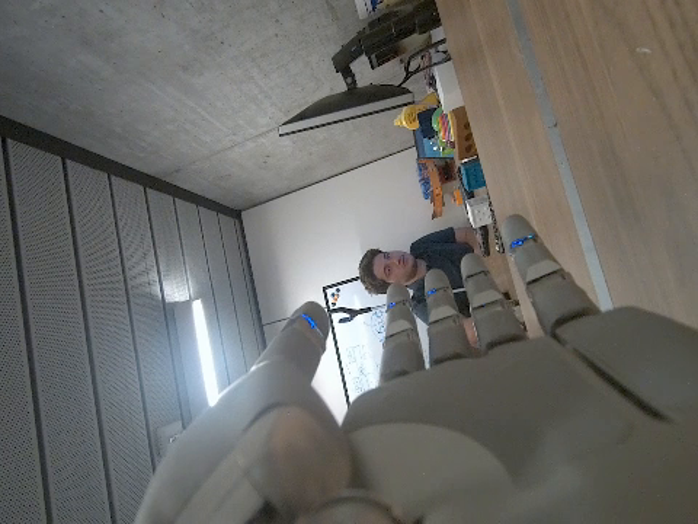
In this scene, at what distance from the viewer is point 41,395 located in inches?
45.05

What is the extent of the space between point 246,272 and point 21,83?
1504 mm

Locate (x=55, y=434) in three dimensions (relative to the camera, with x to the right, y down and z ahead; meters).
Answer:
(-1.016, 0.554, 1.142)

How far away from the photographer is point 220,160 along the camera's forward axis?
76.23 inches

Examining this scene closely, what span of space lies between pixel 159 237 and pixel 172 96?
0.729 m

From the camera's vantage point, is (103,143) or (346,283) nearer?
(103,143)

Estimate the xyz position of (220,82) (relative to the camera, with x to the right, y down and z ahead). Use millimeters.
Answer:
(-528, -680, 1396)

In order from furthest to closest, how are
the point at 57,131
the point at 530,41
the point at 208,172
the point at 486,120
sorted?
the point at 208,172, the point at 57,131, the point at 486,120, the point at 530,41

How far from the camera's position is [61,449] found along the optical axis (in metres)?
1.142

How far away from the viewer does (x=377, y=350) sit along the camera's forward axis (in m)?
1.980

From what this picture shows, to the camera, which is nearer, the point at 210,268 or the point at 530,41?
the point at 530,41

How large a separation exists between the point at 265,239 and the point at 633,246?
8.309 feet

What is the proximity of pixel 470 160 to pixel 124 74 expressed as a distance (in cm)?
128.6

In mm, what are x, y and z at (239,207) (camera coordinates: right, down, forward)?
(-855, -387, 2599)

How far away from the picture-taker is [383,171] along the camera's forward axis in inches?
92.65

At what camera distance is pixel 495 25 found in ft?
1.010

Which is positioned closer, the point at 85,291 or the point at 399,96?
the point at 399,96

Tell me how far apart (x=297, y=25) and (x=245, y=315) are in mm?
1689

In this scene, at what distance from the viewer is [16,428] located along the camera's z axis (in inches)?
41.68

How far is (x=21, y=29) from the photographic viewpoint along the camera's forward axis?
1.033m

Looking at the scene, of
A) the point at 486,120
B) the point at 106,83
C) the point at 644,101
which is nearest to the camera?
the point at 644,101

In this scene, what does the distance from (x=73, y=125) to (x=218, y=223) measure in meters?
1.006

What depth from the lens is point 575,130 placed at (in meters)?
0.209
